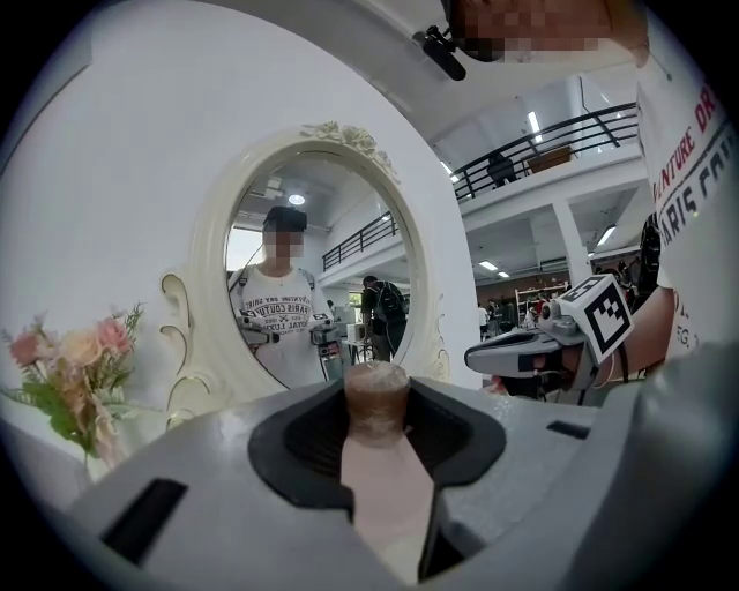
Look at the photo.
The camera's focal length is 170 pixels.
1. Please report the distance between the lens and point (211, 246). I need it in cm. Digits only.
18.2
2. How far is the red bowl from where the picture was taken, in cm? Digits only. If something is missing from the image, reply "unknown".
unknown
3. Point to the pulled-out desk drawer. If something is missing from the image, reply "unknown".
unknown
4. From where this photo was taken, how far away is the small container, in cm? Digits only. If something is missing from the image, reply "unknown".
8.9
5. Is point (402, 342) nearer the camera than point (471, 384), or is it the reverse?
point (402, 342)
